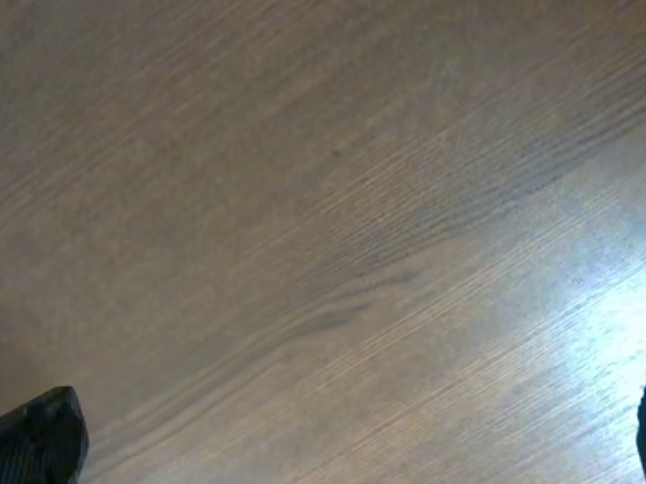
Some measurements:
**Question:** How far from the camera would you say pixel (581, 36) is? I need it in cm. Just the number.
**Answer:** 31.7

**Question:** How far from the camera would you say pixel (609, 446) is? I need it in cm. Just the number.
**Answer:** 35.5

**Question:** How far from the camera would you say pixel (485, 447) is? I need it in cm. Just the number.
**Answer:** 36.0

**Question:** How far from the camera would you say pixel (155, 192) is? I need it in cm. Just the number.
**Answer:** 34.9

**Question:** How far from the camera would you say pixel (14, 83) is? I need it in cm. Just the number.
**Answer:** 34.5

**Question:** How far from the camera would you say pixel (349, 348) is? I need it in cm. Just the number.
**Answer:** 35.6

